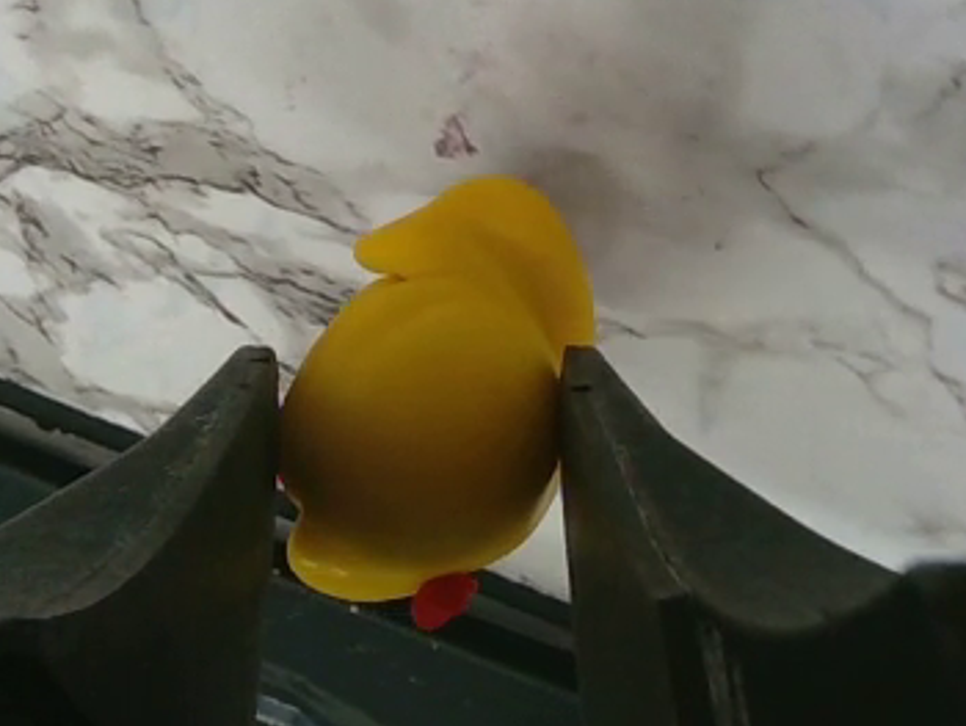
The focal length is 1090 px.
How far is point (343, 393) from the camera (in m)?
0.14
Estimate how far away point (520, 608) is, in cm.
25.5
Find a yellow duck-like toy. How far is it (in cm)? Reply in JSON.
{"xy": [420, 409], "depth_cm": 13.4}
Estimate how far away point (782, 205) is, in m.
0.17
